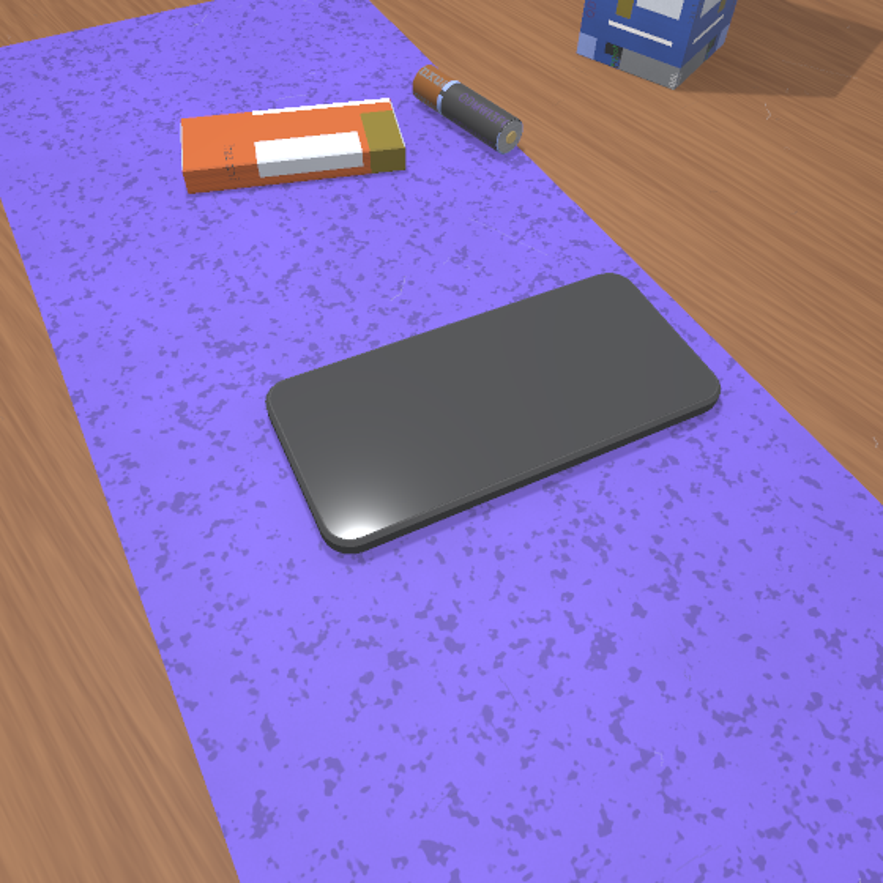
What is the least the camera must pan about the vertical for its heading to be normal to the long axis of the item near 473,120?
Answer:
49 degrees
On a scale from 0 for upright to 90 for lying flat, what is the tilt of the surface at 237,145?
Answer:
90 degrees
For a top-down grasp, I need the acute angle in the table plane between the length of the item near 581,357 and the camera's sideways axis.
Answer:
26 degrees
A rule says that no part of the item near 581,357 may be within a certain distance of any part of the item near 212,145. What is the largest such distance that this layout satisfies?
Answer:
10.8 centimetres
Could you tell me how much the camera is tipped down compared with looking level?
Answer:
54 degrees
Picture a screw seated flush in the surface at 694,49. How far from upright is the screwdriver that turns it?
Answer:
89 degrees
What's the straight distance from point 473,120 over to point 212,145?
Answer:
12.7 centimetres
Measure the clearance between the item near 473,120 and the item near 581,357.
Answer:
9.9 centimetres
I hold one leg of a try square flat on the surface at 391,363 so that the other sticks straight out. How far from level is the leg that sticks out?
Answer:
90 degrees
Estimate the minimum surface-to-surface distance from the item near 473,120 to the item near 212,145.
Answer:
1.9 centimetres
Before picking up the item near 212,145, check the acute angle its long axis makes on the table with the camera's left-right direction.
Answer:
12 degrees
